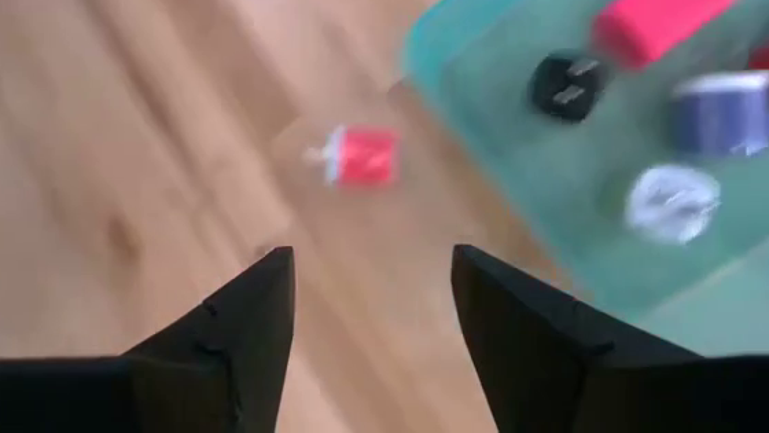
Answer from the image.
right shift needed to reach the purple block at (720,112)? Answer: yes
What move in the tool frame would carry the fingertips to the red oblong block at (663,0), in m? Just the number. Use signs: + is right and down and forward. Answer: (0.126, -0.063, 0.106)
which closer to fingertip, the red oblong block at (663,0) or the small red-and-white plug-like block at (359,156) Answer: small red-and-white plug-like block
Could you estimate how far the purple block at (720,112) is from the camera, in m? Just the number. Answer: 0.188
